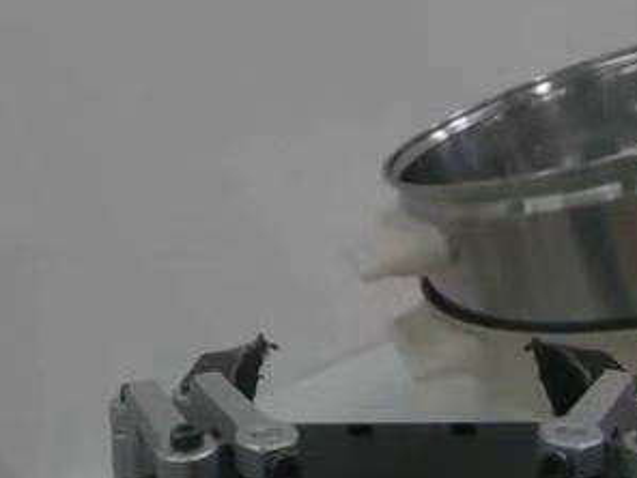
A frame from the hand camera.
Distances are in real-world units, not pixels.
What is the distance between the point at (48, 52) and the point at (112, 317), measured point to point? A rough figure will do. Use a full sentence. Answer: A string stretched from the point at (48, 52) to the point at (112, 317) would measure 25 centimetres.
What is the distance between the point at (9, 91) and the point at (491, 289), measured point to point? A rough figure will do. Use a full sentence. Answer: A string stretched from the point at (9, 91) to the point at (491, 289) would measure 47 centimetres.
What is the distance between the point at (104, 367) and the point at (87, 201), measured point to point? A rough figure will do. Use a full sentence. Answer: A string stretched from the point at (104, 367) to the point at (87, 201) would measure 16 centimetres.
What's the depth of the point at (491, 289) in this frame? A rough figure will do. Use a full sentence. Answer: The point at (491, 289) lies at roughly 35 centimetres from the camera.
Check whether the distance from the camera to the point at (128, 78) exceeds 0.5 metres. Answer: yes
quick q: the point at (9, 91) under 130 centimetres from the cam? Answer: yes
